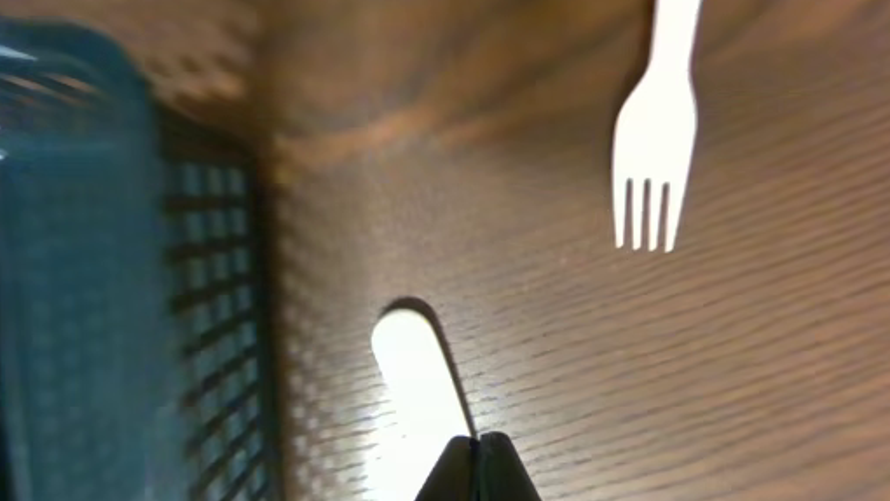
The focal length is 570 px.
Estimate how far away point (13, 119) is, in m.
0.193
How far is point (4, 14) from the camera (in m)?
0.196
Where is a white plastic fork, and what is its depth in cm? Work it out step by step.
Position in the image: (657, 123)
Edges: (626, 98), (695, 108)
Span in the image = sqrt((695 - 626)**2 + (108 - 98)**2) = 70 px
Real span ~ 2.3 cm
Distance = focal length * real span / span in the image = 570 * 2.3 / 70 = 18.7 cm
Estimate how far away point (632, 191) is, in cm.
19.2
